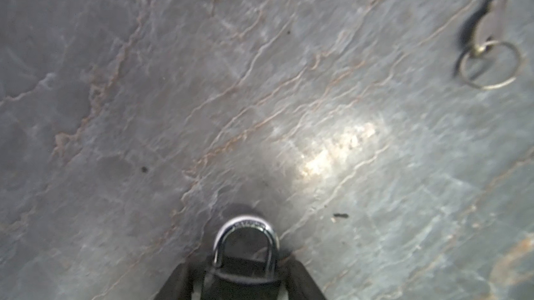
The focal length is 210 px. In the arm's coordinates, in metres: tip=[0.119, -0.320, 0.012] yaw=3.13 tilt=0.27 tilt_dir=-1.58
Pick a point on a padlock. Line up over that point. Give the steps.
Padlock: pixel (241, 285)
Spot straight below the gripper: (233, 278)
Gap right in the image ≈ 0.003 m
Gap up in the image ≈ 0.004 m
Image right, in the arm's axes = (cos(yaw), sin(yaw)) = (cos(3.13), sin(3.13)) = (-1.000, 0.012)
Image up, in the arm's axes = (-sin(yaw), cos(yaw)) = (-0.012, -1.000)
Move = gap right × image right + gap up × image up = 0.003 × (-1.000, 0.012) + 0.004 × (-0.012, -1.000) = (-0.003, -0.004) m
New position = tip + move = (0.119, -0.320) + (-0.003, -0.004) = (0.116, -0.324) m
Distance to move = √((-0.003)² + (-0.004)²) = 0.005 m
Lined up before the move (within 0.02 m)? 0.005 < 0.02, so yes
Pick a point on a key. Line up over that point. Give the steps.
Key: pixel (489, 26)
Spot straight below the gripper: (233, 278)
Gap right in the image ≈ 0.086 m
Gap up in the image ≈ 0.093 m
Image right, in the arm's axes = (cos(yaw), sin(yaw)) = (cos(3.13), sin(3.13)) = (-1.000, 0.012)
Image up, in the arm's axes = (-sin(yaw), cos(yaw)) = (-0.012, -1.000)
Move = gap right × image right + gap up × image up = 0.086 × (-1.000, 0.012) + 0.093 × (-0.012, -1.000) = (-0.087, -0.092) m
New position = tip + move = (0.119, -0.320) + (-0.087, -0.092) = (0.032, -0.412) m
Distance to move = √((-0.087)² + (-0.092)²) = 0.127 m
Lined up before the move (within 0.02 m)? 0.127 ≥ 0.02, so no
